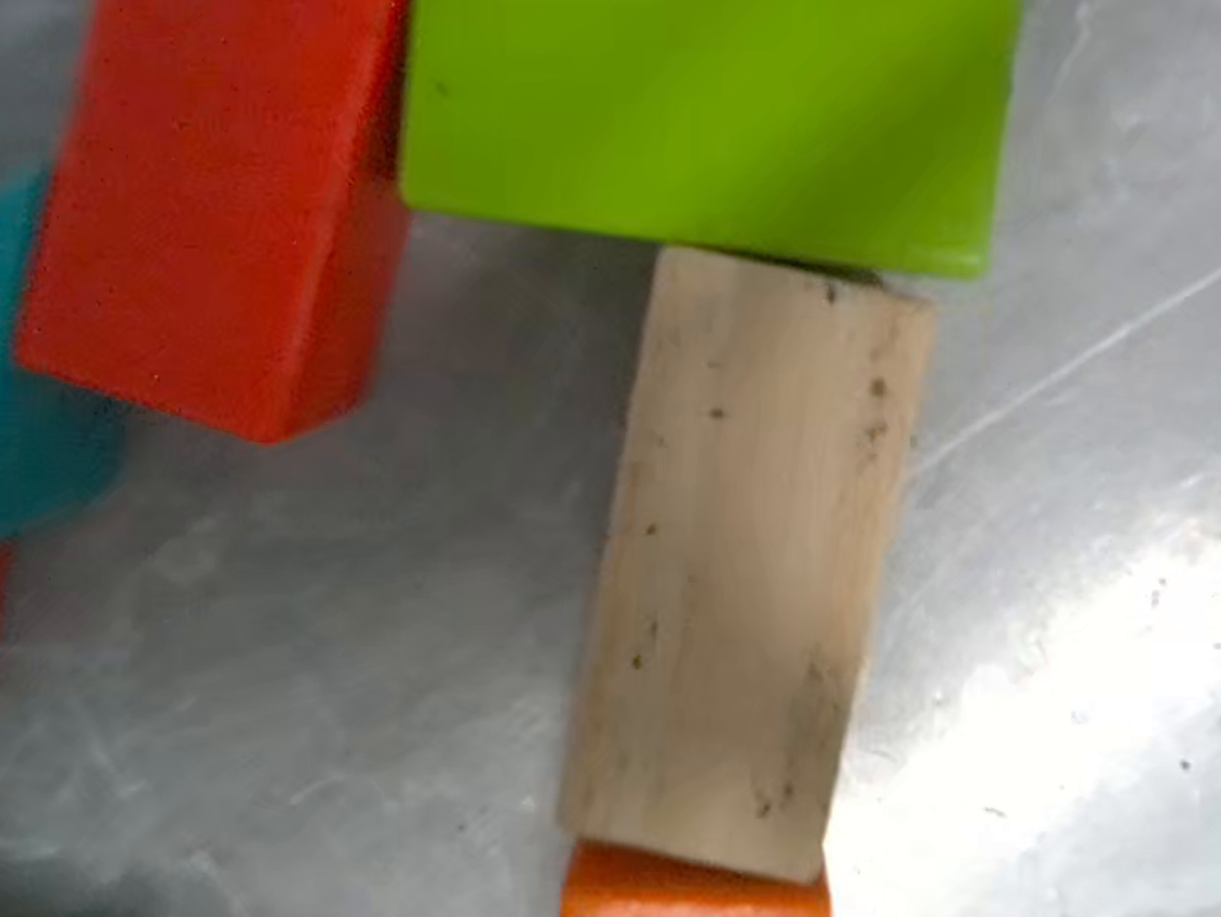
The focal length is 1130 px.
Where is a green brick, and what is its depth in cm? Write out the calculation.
Location: (658, 83)
Opposite edges: (410, 48), (1003, 127)
Apparent span = √((1003 − 410)² + (127 − 48)²) = 598 px
Physical span ≈ 5.9 cm
Distance from the camera = focal length × physical span ÷ apparent span = 1130 × 5.9 ÷ 598 = 11.1 cm
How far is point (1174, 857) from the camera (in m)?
0.148
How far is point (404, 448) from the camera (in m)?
0.145
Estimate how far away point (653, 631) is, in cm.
11.9
